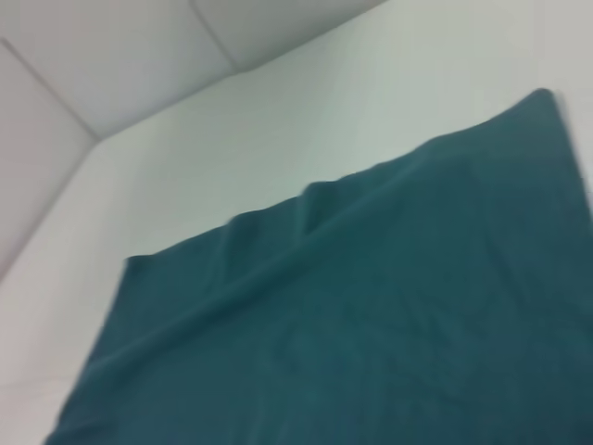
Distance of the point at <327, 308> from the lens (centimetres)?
I'd estimate 46.6 centimetres.
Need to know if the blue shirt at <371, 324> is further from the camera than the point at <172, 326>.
no
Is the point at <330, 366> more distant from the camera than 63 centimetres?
no
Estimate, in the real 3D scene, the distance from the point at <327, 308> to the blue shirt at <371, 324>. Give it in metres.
The distance is about 0.050 metres.
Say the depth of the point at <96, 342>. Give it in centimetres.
62.0 centimetres or so.
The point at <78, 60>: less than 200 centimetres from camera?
yes
